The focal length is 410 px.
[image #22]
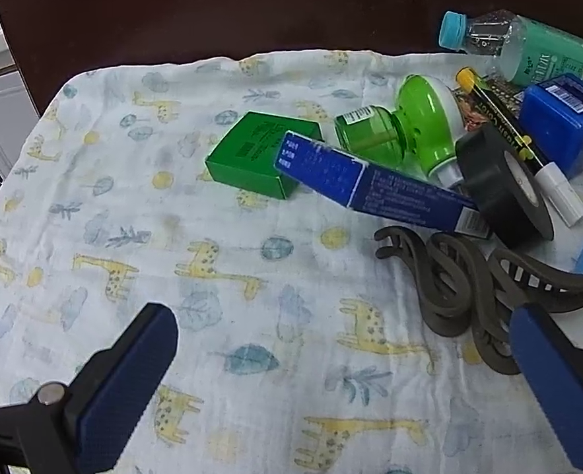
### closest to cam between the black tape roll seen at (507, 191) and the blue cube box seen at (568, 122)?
black tape roll

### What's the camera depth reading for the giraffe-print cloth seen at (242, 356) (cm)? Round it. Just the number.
19

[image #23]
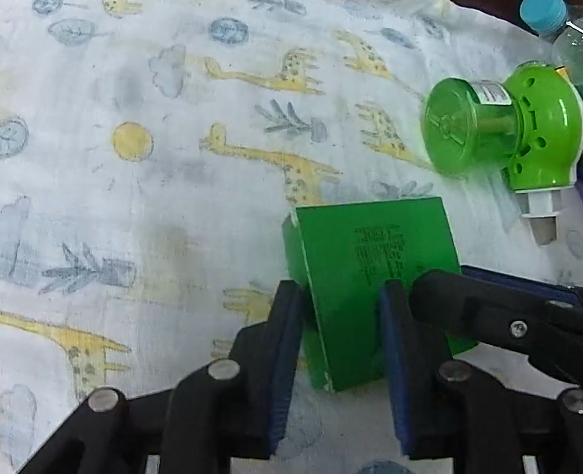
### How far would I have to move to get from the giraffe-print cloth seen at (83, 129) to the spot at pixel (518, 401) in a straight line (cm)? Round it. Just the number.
16

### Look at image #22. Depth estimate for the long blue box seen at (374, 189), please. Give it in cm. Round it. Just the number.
14

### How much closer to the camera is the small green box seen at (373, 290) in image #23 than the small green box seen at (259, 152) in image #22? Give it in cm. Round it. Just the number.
13

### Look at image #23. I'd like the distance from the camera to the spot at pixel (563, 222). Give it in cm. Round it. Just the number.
19

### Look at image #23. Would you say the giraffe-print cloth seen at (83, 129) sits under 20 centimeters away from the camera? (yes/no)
Yes

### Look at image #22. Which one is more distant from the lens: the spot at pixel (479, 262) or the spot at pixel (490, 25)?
spot at pixel (490, 25)

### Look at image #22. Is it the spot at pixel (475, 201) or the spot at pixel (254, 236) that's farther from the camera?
spot at pixel (254, 236)

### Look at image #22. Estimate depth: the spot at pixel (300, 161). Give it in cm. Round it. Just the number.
16

